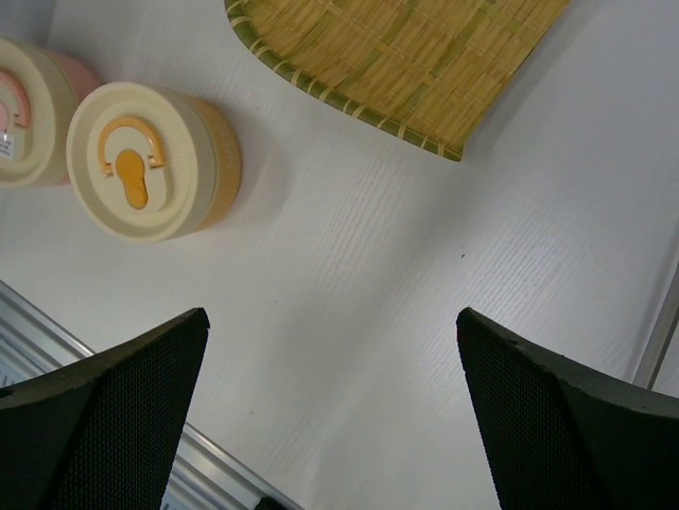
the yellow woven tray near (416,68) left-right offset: right 6 centimeters
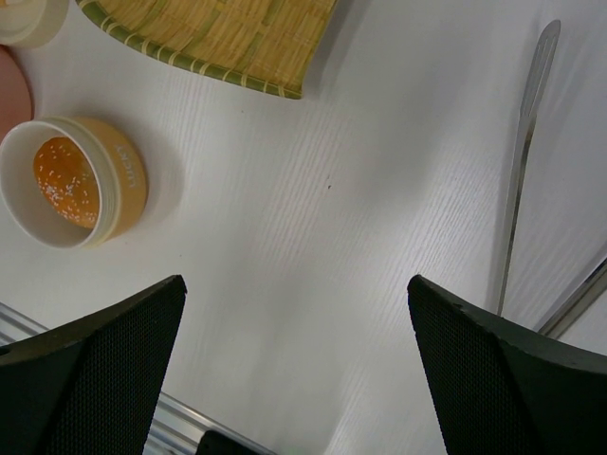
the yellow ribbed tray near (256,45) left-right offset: left 3 centimeters
